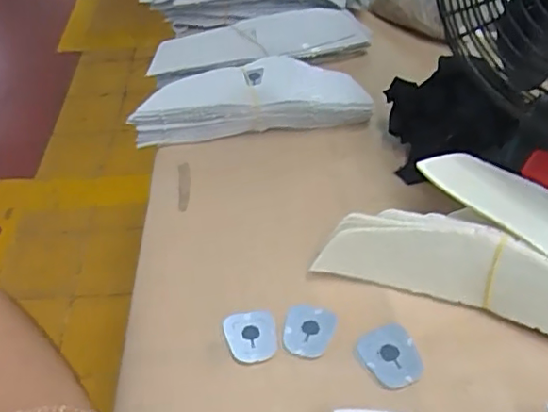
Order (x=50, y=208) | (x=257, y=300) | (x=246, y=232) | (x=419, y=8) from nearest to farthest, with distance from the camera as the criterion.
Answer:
(x=257, y=300), (x=246, y=232), (x=419, y=8), (x=50, y=208)

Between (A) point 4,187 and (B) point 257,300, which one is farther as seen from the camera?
(A) point 4,187

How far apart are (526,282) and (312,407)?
15.0 centimetres

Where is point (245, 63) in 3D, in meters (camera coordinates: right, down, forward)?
(-0.026, -0.131, 0.530)

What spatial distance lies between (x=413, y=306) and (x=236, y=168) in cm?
19.0

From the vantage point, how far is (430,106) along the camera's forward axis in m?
0.48

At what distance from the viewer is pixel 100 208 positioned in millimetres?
1500

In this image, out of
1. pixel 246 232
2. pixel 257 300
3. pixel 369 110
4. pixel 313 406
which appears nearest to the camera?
pixel 313 406

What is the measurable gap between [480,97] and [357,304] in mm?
195

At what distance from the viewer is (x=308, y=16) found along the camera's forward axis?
57.8 cm

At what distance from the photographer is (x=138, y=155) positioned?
1606mm

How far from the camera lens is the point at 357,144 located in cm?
50.5

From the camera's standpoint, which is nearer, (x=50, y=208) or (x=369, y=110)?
(x=369, y=110)

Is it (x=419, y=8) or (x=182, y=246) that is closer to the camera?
(x=182, y=246)

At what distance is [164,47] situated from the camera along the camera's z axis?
56.5 cm

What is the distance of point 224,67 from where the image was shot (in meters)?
0.53

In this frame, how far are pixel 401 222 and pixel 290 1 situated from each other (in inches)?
13.10

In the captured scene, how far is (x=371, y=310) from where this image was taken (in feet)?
1.28

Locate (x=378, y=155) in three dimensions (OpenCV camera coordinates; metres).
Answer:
(0.087, -0.043, 0.493)

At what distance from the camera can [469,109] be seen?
464 mm

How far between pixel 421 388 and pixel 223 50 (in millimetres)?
357

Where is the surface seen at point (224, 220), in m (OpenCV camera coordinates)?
(-0.040, 0.011, 0.457)

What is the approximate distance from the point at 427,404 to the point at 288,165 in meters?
0.22
